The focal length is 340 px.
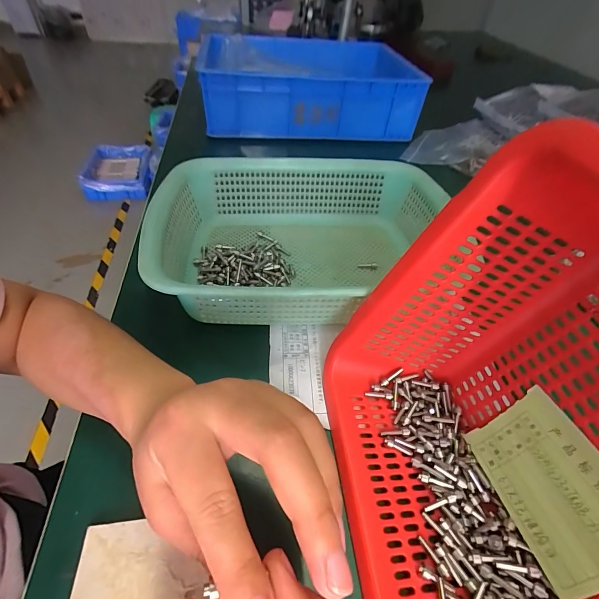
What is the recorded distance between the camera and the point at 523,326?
0.788 feet

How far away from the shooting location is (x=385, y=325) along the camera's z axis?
0.844ft

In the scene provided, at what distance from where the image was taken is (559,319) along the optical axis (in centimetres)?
22.3

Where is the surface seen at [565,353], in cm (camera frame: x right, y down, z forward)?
(16.8, 3.4, 21.5)

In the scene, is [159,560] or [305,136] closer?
[159,560]

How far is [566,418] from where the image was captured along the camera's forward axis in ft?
0.686

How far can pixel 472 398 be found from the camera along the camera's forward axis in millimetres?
267

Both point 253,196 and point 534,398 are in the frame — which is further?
point 253,196

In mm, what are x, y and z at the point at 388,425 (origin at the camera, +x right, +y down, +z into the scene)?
(70, 98, 266)

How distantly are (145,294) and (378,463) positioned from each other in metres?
0.257

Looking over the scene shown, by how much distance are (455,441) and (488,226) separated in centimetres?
15.9

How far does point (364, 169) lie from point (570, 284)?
10.23 inches

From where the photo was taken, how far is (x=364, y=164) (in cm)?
41.1

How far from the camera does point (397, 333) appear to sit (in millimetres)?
263

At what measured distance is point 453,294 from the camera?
9.24 inches

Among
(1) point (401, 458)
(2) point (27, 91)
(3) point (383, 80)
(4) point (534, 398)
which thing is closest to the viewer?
(4) point (534, 398)

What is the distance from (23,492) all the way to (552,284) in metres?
0.488

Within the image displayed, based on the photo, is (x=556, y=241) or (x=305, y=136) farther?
(x=305, y=136)

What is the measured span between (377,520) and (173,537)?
135 millimetres

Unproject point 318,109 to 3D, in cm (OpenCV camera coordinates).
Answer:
(3.3, -31.8, 57.3)

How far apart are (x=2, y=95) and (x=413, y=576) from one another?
8.039 ft

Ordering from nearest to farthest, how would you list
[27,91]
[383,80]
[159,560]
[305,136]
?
[159,560] → [383,80] → [305,136] → [27,91]

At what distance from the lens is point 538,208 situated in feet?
0.614
